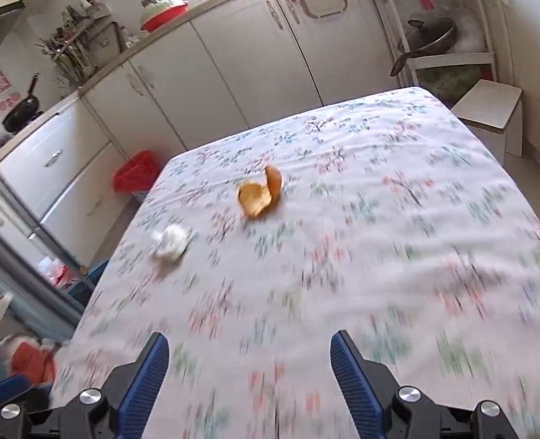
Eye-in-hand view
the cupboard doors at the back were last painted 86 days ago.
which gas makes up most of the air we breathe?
nitrogen

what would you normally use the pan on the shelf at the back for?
it's used for cooking or frying food.

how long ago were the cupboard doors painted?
they were painted 86 days ago.

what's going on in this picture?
a robot gripper is reaching over a table with a flowery cloth in a kitchen, with a crumpled white thing and a small yellowish-orange item lying on it.

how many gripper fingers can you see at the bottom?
two

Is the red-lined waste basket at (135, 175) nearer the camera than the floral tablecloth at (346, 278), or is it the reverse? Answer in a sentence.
Between the red-lined waste basket at (135, 175) and the floral tablecloth at (346, 278), the one more in the foreground is the floral tablecloth.

